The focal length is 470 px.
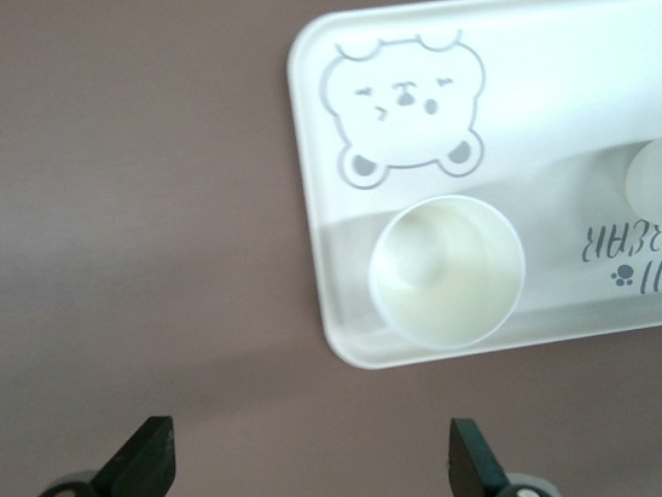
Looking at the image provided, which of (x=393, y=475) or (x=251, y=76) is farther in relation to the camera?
(x=393, y=475)

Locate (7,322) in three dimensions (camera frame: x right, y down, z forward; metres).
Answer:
(-0.211, 0.048, 0.307)

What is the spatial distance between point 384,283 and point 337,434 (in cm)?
11.3

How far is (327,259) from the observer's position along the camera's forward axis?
0.999ft

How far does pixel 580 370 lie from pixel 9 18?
432 mm

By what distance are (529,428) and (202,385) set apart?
0.234 m

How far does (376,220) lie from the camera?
0.305 meters

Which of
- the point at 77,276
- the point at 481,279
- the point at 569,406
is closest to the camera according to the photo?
the point at 481,279

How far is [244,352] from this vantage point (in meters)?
0.314

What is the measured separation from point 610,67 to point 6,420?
461 mm

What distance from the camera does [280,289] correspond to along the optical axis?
1.017ft

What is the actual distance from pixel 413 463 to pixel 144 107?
300 mm

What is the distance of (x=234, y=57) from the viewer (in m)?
0.292

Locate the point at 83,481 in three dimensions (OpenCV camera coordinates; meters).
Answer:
(-0.059, 0.056, 0.110)

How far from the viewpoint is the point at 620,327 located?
315 mm

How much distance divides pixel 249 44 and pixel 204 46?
2.7cm

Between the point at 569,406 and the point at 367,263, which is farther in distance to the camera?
the point at 569,406

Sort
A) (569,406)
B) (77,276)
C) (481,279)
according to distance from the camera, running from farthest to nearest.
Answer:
(569,406), (77,276), (481,279)

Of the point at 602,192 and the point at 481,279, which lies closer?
the point at 481,279

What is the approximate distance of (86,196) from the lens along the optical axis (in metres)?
0.299

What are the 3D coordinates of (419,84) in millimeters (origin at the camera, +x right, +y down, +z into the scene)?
(56, -103, 295)

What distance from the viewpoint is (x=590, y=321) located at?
1.036ft

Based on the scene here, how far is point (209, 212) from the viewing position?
0.302 metres
